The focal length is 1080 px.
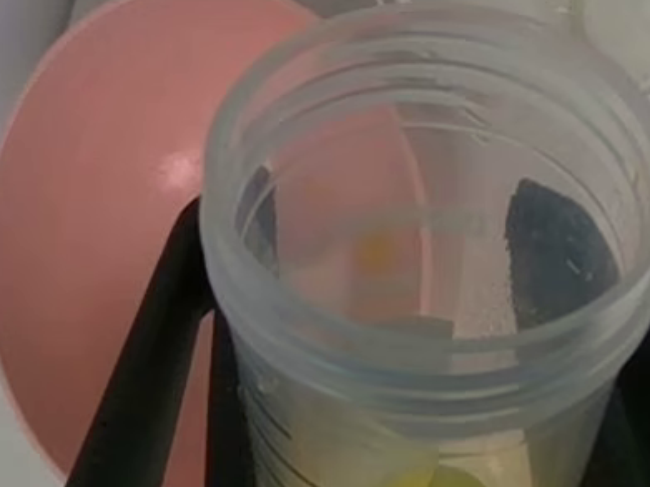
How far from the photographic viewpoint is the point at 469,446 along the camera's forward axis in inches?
3.41

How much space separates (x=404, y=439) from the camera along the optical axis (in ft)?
0.283

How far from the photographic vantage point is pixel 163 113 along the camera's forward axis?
335 millimetres

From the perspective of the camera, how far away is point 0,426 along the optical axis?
0.428m

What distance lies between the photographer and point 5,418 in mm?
425

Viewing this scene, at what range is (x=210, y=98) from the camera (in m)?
0.334

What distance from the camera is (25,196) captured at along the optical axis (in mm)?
324

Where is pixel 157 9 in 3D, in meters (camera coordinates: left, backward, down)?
(0.045, -0.289, -0.063)

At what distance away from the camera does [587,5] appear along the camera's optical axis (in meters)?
0.300

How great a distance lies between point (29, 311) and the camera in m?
0.326

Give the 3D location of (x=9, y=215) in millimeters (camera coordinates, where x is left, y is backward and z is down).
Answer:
(96, -322, -9)

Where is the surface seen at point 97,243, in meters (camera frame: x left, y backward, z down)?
(0.073, -0.342, 0.000)
